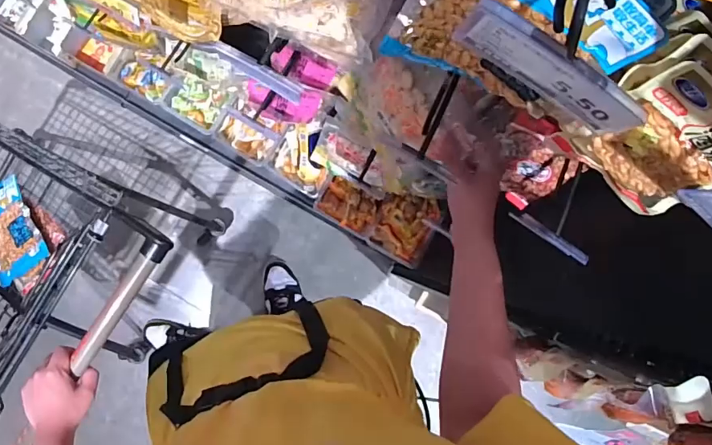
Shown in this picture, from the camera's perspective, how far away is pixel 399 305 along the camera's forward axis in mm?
1456

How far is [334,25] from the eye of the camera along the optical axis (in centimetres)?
42.0

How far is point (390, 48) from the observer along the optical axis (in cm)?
43.8

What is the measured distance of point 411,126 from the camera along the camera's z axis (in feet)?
2.078

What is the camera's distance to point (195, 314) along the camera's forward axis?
1400 mm

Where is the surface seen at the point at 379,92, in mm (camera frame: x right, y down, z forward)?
(35, -171, 651)

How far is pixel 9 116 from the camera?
4.157 ft

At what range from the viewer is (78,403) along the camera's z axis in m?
0.516

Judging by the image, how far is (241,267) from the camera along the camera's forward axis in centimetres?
141.2

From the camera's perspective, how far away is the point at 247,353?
0.524m
